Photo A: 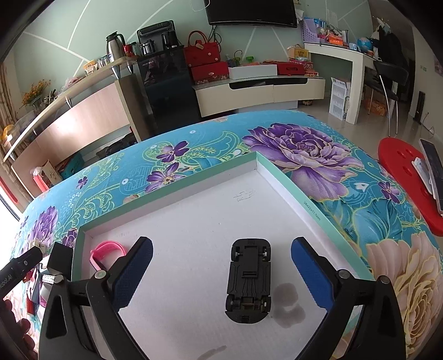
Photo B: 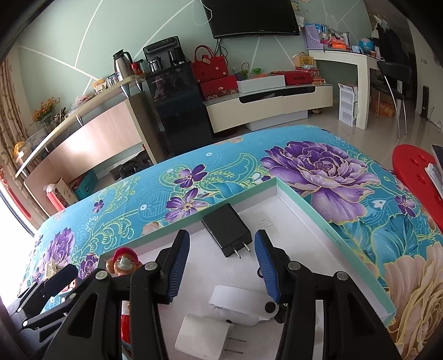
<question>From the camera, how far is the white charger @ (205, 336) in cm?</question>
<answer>roughly 10.3cm</answer>
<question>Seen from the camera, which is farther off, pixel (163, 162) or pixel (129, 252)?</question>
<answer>pixel (163, 162)</answer>
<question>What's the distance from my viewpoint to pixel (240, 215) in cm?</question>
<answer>roughly 22.9cm</answer>
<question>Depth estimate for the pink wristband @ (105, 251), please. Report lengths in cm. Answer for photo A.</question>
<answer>roughly 17.8cm</answer>
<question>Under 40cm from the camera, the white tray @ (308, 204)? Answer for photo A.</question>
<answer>yes</answer>
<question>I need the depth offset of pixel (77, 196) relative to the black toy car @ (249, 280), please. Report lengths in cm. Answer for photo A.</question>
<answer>roughly 16.0cm</answer>
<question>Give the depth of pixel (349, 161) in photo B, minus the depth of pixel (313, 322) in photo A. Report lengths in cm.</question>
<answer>14.6cm</answer>
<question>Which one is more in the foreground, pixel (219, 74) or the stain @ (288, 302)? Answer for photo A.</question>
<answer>the stain @ (288, 302)</answer>
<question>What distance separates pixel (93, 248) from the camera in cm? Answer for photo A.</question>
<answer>roughly 19.0cm</answer>
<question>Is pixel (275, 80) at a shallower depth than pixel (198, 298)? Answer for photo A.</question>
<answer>no</answer>
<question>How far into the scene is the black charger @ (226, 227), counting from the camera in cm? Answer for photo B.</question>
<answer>roughly 19.0cm</answer>
